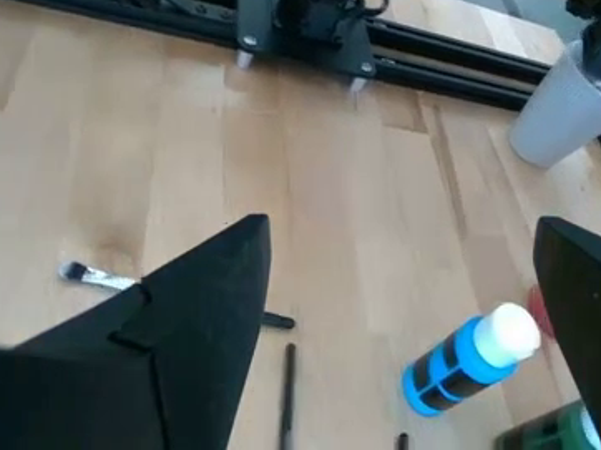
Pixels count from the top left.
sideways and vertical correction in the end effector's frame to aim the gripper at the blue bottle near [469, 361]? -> 4.8 cm to the right; 14.9 cm down
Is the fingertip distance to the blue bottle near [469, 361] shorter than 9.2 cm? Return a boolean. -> false
